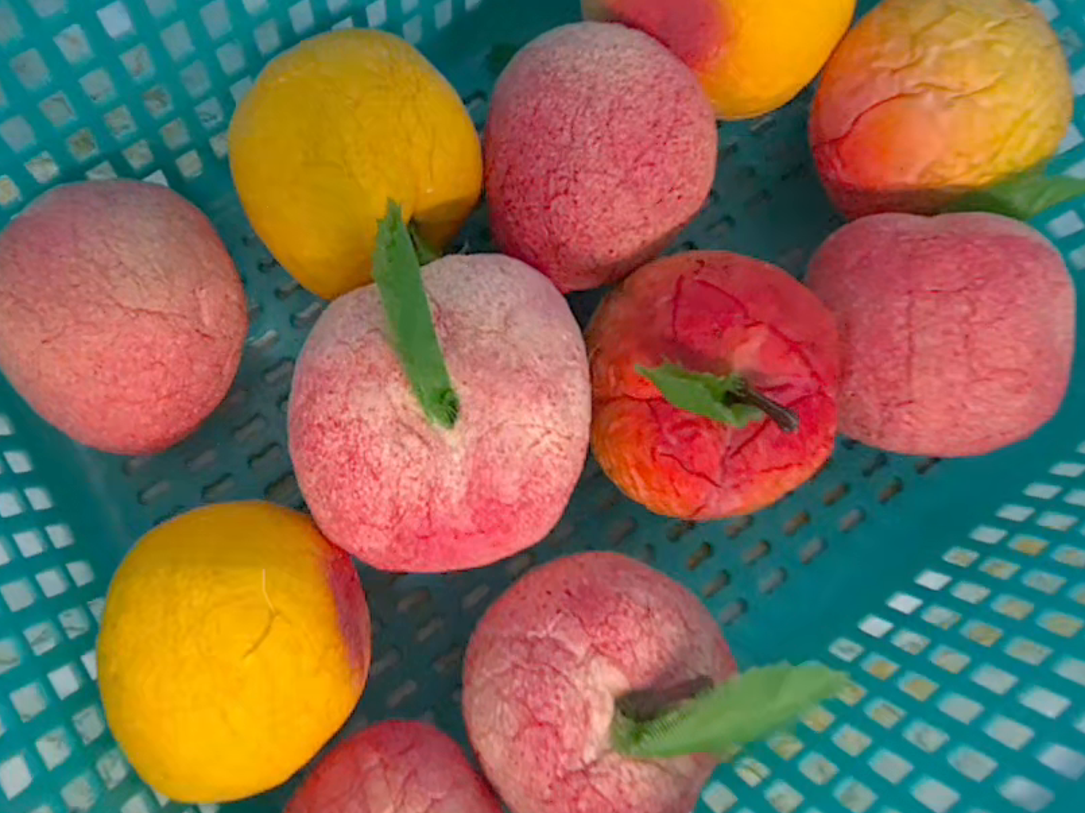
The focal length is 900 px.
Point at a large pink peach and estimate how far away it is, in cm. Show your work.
Position in the image: (112, 290)
Edges: (25, 403), (207, 221)
Size in pixels = sqrt((207 - 25)**2 + (403 - 221)**2) = 257 px
Physical size ~ 6.0 cm
Depth = focal length * physical size / size in pixels = 900 * 6.0 / 257 = 21.0 cm
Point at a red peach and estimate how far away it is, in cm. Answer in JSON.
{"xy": [948, 297], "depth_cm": 22.0}
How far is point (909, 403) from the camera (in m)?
0.224
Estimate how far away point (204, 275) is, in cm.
22.2
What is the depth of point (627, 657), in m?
0.204
